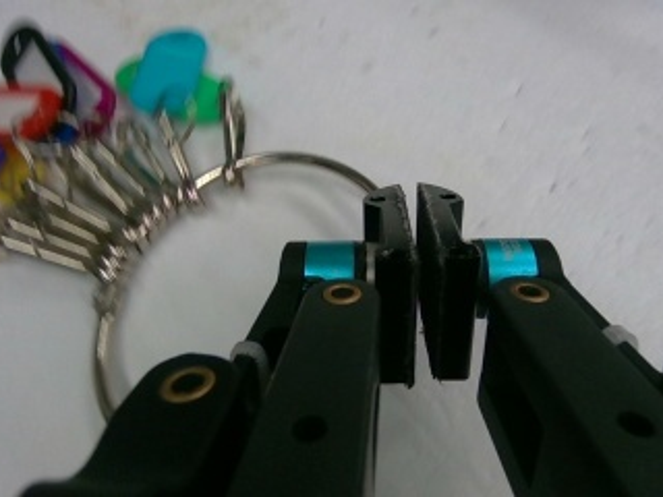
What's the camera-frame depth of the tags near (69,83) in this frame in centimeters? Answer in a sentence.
It's about 16.5 cm away.
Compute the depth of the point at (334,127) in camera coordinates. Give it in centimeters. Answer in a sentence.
It's roughly 15.4 cm from the lens.
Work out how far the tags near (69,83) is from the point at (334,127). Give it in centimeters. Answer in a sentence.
It's about 9.4 cm.
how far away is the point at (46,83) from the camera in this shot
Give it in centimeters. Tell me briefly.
Estimated at 17.2 cm.
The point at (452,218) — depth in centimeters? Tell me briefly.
9.4 cm, roughly.
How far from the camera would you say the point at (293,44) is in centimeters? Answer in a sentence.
That's 17.5 cm.
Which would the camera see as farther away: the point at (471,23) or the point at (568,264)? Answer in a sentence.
That would be the point at (471,23).
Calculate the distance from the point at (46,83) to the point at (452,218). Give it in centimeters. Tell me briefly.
Best guess: 15.9 cm.
